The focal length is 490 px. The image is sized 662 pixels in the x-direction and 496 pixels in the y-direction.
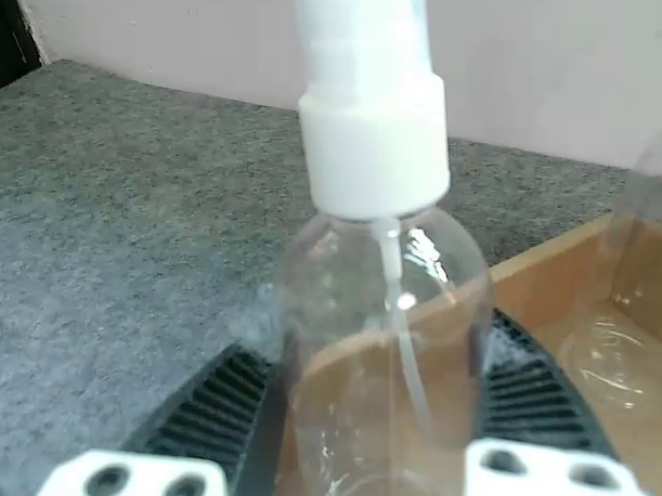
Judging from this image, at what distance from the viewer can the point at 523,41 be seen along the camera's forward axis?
24.6 centimetres

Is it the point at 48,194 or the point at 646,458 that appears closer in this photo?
the point at 646,458

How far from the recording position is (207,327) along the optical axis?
0.639 ft

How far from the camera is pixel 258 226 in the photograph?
239 mm

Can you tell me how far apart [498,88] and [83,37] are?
30.3cm

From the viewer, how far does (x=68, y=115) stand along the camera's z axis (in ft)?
1.082

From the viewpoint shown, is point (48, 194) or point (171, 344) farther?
point (48, 194)

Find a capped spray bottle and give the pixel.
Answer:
[380,291]

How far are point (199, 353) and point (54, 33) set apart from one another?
325mm

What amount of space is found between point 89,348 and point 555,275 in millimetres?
174

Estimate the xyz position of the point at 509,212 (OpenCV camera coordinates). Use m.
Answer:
(0.087, -0.017, 0.238)

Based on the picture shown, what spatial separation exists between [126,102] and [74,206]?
117 millimetres

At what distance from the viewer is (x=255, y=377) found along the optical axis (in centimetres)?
10.4

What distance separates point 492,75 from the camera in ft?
0.860

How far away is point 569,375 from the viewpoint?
6.68 inches

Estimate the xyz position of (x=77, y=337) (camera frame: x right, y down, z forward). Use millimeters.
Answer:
(-101, 35, 194)

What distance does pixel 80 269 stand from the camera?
222 millimetres

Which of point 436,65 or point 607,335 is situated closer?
point 607,335
